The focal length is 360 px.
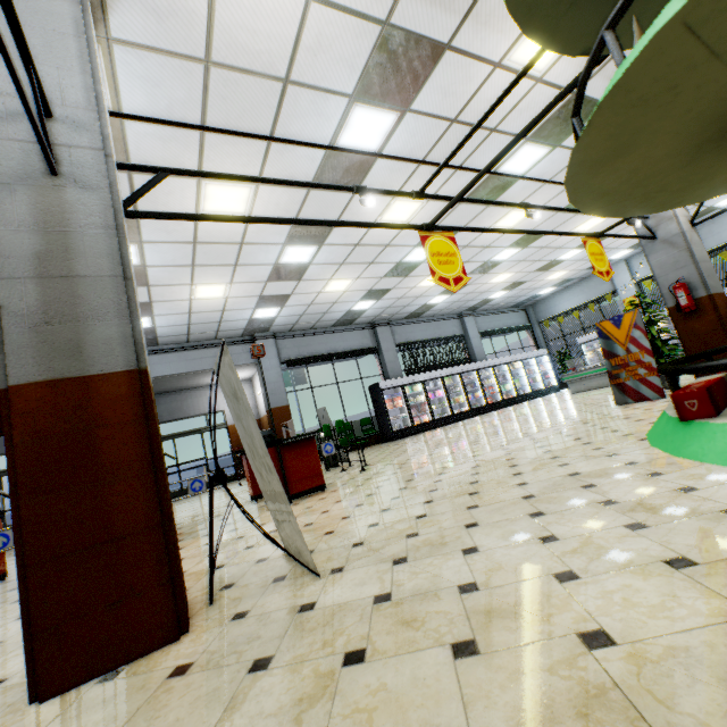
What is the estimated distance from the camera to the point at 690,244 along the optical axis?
665 centimetres

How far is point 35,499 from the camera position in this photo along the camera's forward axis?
6.21 feet

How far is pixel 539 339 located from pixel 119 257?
21.2 metres

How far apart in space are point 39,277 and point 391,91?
469 cm

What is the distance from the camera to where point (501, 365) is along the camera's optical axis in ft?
57.5

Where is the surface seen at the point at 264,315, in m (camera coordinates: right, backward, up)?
(-3.17, -11.61, 1.54)

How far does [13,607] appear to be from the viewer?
3.68 meters

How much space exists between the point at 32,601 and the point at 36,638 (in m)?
0.17

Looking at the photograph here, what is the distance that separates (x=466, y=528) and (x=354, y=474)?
4.69 m

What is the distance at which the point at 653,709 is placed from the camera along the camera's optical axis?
928 millimetres

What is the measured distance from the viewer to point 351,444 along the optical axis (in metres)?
8.03

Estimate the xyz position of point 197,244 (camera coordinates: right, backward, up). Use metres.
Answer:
(-3.22, -7.04, 2.30)

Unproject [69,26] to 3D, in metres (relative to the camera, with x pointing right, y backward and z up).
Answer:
(-2.12, -2.62, 2.43)

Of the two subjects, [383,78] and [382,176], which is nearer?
[383,78]

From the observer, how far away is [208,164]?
5.22 metres

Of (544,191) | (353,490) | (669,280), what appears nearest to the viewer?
(353,490)

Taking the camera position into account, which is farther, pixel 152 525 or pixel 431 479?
pixel 431 479

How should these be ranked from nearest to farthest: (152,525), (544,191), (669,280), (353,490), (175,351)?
(152,525) → (353,490) → (669,280) → (544,191) → (175,351)

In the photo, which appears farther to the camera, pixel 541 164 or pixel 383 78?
pixel 541 164

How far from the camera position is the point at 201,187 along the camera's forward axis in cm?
563

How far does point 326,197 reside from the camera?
6625 millimetres

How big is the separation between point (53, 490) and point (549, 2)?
2889 millimetres

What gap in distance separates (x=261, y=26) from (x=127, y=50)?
1.35 meters
